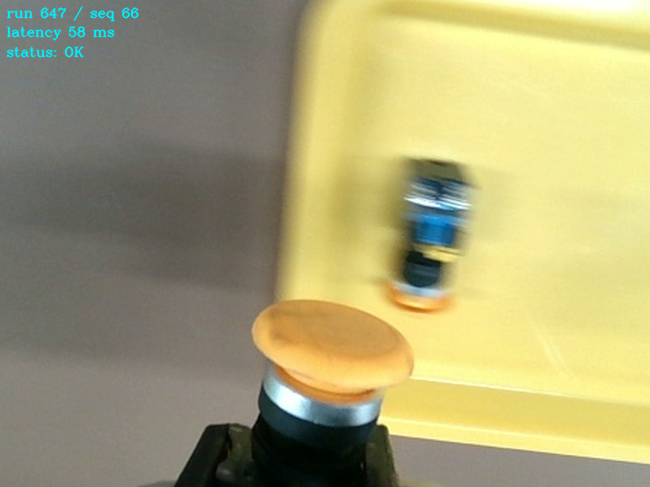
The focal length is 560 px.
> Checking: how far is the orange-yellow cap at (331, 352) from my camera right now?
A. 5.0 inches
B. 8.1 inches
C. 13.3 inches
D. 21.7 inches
A.
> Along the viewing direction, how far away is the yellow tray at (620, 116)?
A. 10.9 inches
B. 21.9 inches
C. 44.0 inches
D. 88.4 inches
A.
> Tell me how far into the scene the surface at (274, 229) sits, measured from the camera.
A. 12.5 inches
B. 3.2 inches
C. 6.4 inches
A.
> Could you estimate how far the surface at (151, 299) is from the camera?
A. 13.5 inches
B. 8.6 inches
A.
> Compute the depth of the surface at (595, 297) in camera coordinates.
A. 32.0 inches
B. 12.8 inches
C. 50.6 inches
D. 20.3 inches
B.
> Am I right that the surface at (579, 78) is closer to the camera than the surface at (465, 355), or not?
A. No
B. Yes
B.
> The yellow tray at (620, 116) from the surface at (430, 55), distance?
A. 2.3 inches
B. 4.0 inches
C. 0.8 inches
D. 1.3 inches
B.
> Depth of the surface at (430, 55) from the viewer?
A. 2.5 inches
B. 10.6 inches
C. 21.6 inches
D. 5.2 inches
B.
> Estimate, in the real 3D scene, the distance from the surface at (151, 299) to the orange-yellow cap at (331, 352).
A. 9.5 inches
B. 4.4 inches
A.
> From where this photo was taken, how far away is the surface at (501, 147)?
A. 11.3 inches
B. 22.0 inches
A.
